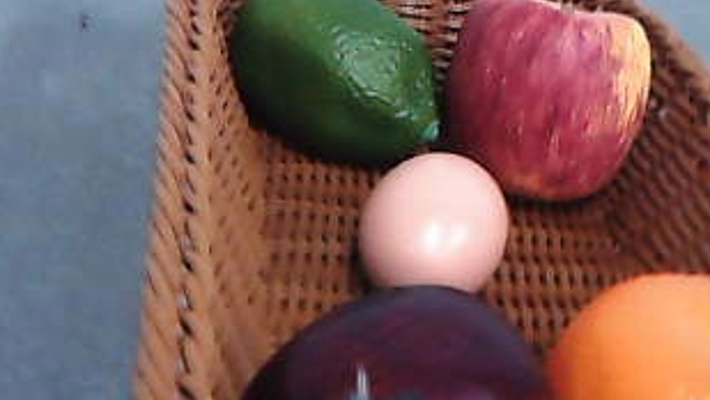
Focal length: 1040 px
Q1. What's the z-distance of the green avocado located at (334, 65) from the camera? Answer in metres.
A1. 0.349

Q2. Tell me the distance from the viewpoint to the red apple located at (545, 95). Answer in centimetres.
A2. 34.2

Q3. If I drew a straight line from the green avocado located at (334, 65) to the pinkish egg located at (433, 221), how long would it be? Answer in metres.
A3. 0.081

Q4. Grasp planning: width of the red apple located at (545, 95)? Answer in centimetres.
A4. 6.8

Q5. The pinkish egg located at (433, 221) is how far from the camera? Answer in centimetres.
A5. 29.2

